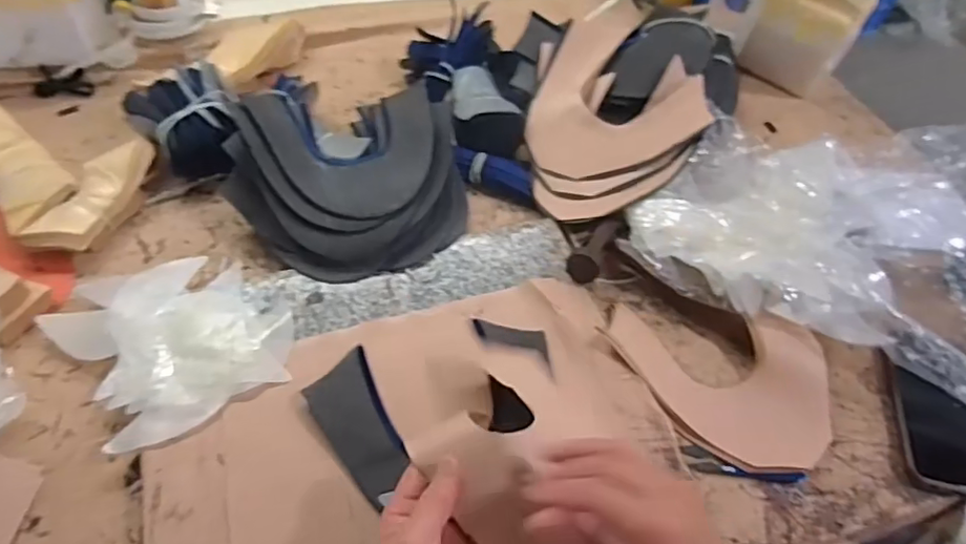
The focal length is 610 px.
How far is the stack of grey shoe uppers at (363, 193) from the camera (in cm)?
62.0
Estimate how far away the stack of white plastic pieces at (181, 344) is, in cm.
53.2
